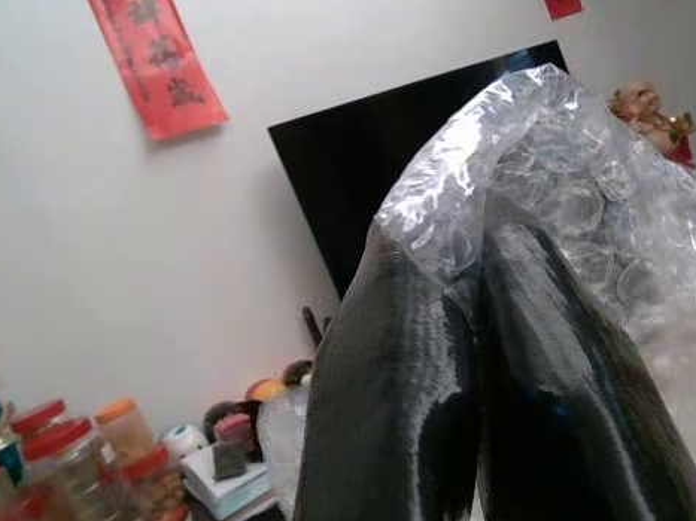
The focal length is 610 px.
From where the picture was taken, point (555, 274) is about 6.6 cm away.
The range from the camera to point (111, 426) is 102.3 cm.
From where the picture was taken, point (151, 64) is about 132.6 cm away.
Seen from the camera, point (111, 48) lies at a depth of 130.1 cm.
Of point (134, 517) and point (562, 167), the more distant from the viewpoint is point (134, 517).
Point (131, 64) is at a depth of 131.2 cm.
